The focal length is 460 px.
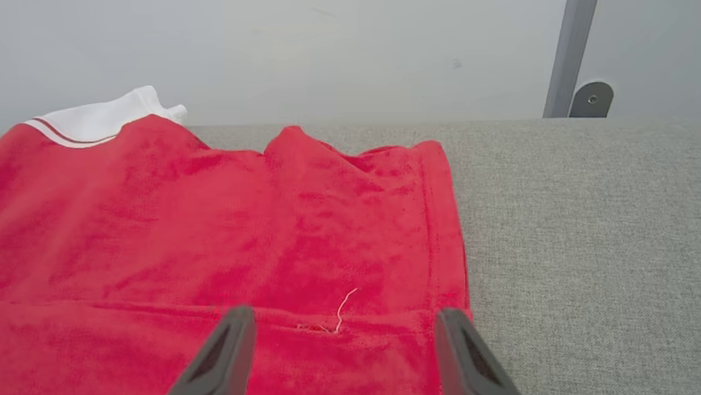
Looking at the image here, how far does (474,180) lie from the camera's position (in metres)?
0.303

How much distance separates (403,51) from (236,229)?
34.4 centimetres

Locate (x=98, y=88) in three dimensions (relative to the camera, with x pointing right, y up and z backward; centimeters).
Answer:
(-33.8, 14.6, -61.7)

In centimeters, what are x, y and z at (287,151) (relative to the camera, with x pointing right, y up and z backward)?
(-4.0, 2.9, -29.2)

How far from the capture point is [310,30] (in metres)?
0.531

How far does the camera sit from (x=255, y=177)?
0.315m

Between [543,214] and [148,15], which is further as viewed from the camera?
[148,15]

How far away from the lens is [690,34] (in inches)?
21.76

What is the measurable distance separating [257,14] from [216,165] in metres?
0.264

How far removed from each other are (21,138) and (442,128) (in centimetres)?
33.0

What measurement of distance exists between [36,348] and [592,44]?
63.5 cm

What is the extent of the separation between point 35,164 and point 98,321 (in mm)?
192

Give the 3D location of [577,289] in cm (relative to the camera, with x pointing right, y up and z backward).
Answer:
(11.5, -4.7, -23.0)

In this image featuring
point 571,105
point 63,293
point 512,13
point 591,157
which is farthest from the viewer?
point 571,105

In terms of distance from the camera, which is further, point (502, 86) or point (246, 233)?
point (502, 86)

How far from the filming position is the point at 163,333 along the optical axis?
0.214 meters

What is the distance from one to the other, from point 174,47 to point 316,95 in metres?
0.180

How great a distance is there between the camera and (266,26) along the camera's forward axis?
0.534m

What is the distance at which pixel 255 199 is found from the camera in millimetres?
295

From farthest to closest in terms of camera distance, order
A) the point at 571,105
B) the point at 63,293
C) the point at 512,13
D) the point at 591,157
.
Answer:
the point at 571,105, the point at 512,13, the point at 591,157, the point at 63,293

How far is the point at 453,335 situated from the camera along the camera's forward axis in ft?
0.304

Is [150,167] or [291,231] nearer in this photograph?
[291,231]

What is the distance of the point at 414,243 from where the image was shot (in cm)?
25.4
